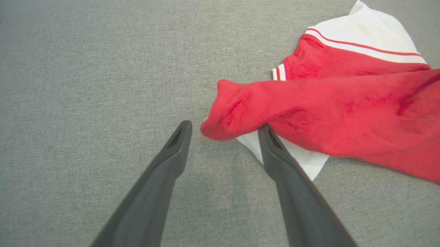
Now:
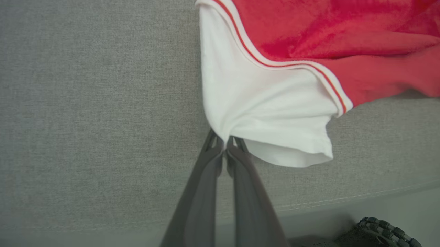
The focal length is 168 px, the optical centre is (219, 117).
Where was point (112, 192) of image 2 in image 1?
out of view
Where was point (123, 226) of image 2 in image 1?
out of view
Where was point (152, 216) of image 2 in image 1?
out of view
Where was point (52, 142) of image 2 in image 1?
out of view
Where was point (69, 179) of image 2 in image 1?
out of view
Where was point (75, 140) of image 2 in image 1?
out of view
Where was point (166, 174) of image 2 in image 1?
out of view
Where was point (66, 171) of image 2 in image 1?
out of view
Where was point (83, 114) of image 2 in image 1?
out of view
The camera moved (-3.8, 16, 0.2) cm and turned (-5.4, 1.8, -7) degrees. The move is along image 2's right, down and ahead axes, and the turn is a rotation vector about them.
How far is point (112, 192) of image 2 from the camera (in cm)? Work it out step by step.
In image 1: out of view, so can't triangulate
Depth by eye: about 14.5 cm
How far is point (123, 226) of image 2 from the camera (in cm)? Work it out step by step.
In image 1: out of view, so can't triangulate
Depth by eye: about 15.2 cm
